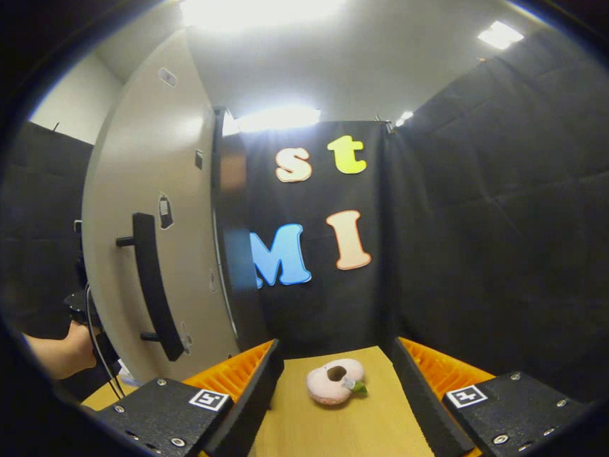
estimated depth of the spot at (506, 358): 36.6 cm
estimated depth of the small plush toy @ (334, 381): 48.0 cm
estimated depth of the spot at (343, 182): 109.1 cm
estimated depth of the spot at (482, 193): 55.9 cm
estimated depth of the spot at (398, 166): 98.6 cm
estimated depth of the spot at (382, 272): 95.7 cm
